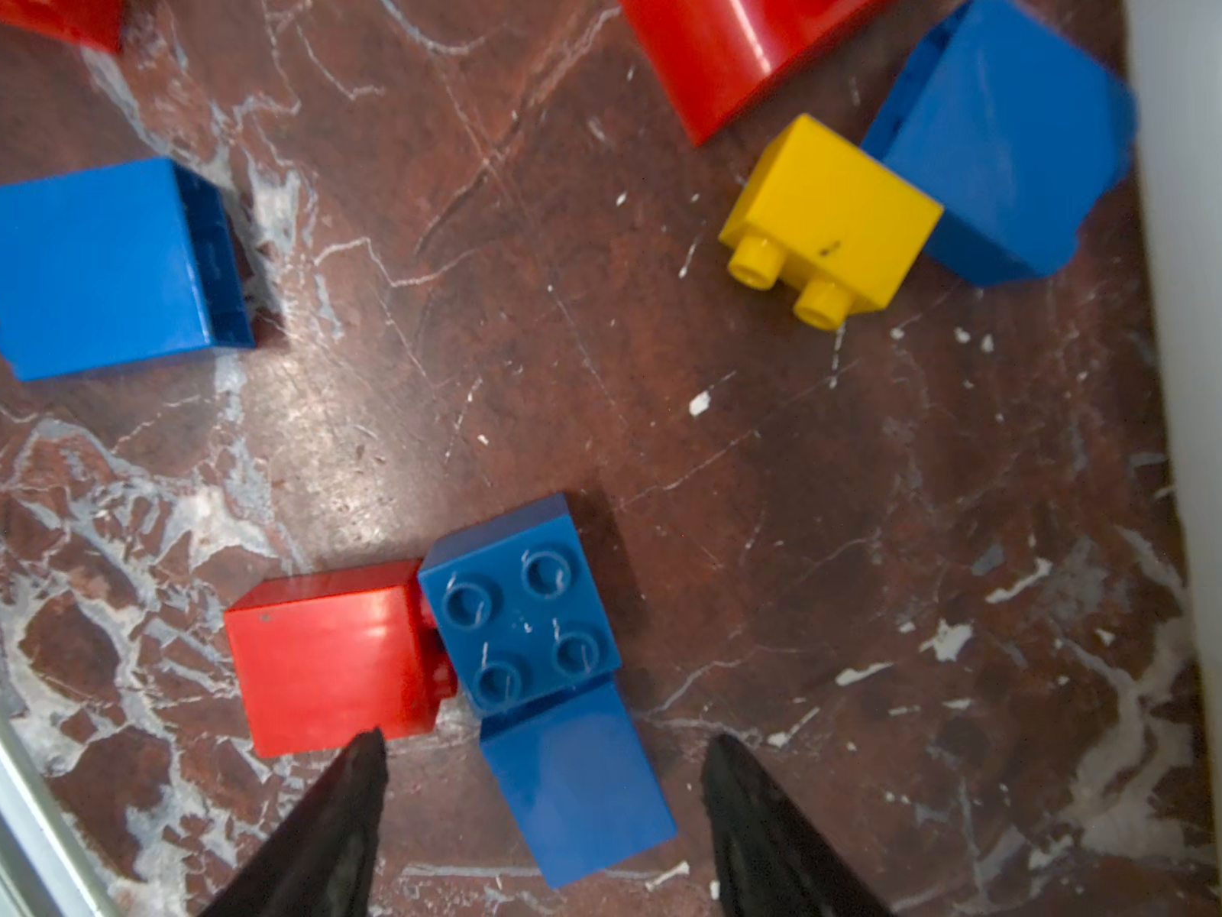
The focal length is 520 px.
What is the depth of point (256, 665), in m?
0.107
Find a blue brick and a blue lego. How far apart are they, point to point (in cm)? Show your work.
Blue brick: pixel (507, 584), depth ≈ 10.2 cm
Blue lego: pixel (100, 250), depth ≈ 9.4 cm
Gap across the image ≈ 9.4 cm
Depth gap = 10.2 − 9.4 = 0.8 cm
Total distance = √(gap across the image² + depth gap²) = √(9.4² + 0.8²) = 9.4 cm
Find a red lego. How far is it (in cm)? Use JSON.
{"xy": [339, 654], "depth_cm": 10.7}
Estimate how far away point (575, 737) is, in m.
0.111
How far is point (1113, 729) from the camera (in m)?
0.130
